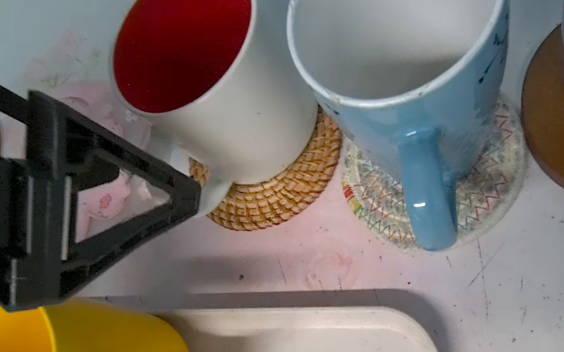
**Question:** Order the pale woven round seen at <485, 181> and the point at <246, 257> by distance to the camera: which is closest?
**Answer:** the pale woven round seen at <485, 181>

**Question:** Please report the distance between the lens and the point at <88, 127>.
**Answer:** 18.8 cm

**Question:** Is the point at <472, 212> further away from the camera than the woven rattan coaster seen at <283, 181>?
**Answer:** no

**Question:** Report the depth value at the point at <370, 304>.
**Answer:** 25.1 cm

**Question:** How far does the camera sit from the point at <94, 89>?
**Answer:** 42.3 cm

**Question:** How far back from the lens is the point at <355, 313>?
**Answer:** 24.3 cm

